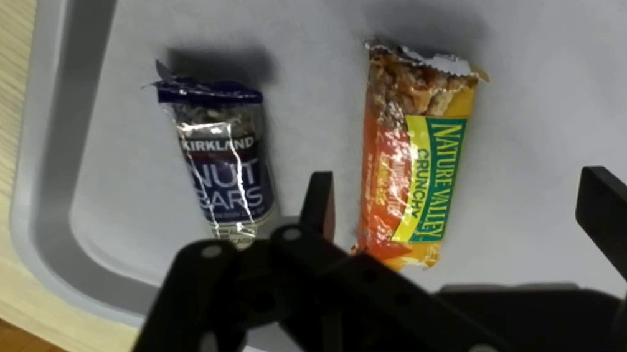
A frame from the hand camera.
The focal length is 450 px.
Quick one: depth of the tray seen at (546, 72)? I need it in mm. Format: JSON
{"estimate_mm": 194}
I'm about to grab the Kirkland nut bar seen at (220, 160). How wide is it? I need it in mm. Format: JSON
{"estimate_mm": 35}
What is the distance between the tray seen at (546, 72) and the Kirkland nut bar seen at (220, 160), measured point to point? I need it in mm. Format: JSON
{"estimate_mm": 145}
